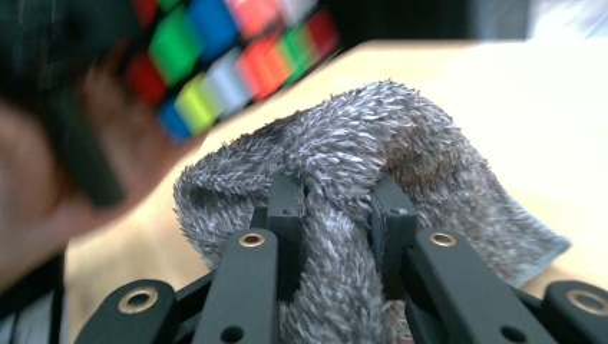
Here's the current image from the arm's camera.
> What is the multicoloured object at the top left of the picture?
A colour puzzle cube.
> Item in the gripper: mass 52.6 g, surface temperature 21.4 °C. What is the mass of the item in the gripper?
52.6 g
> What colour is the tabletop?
The tabletop is a pale, light wood colour.
> Can you estimate how far the spot at pixel (115, 112) is from the grey cloth located at (373, 144)?
16.6 centimeters
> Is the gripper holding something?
Yes, it is.
> Is the grey cloth located at (373, 144) set back farther from the camera than the spot at pixel (545, 103)? True or false?
False
